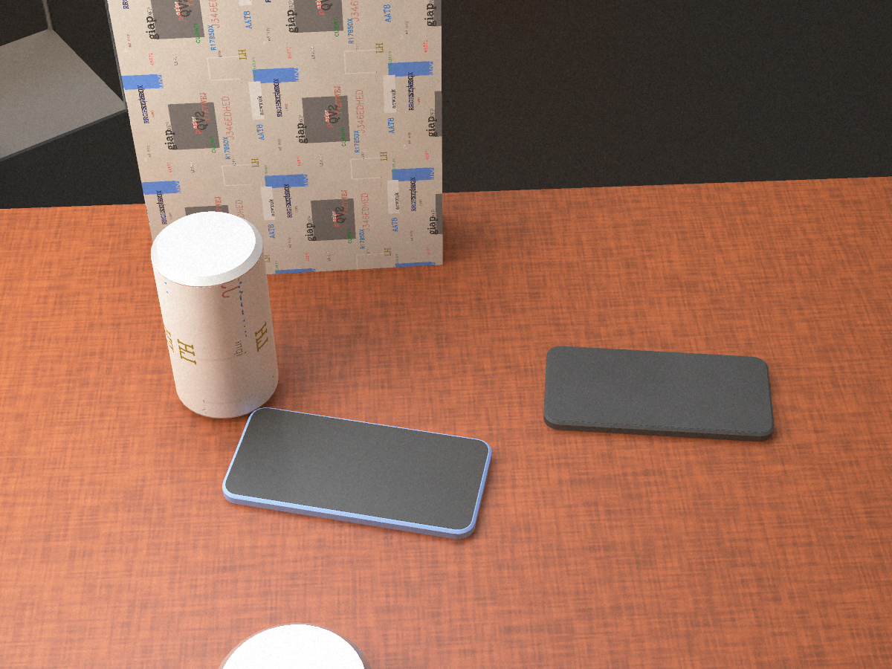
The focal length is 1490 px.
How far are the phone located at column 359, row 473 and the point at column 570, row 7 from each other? 180.0cm
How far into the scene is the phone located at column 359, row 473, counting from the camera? 90.0cm
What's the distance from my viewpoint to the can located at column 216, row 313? 87.3cm
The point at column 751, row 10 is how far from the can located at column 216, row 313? 188.4cm
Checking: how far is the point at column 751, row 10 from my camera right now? 255.1cm
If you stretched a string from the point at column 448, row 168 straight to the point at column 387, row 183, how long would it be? 126.7cm
